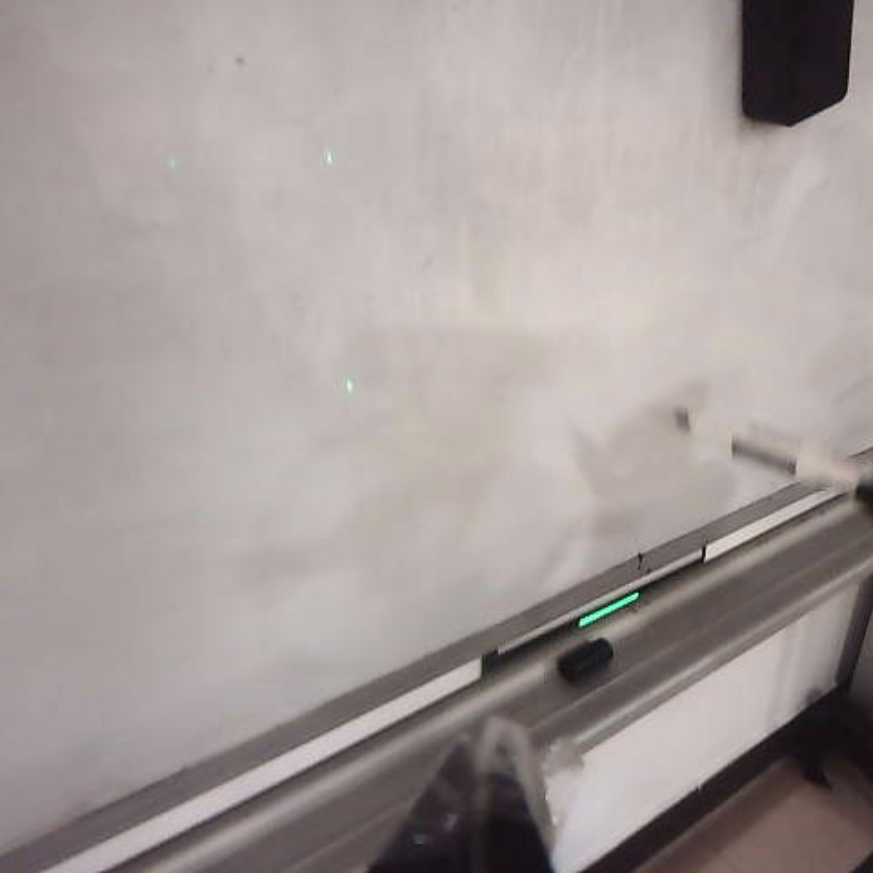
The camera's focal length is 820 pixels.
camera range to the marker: 13.8 in.
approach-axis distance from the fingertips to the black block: 14.0 in.
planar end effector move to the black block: Right: 4.6 in, up: 1.9 in.
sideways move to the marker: Right: 4.0 in.
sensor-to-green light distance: 20.6 in.
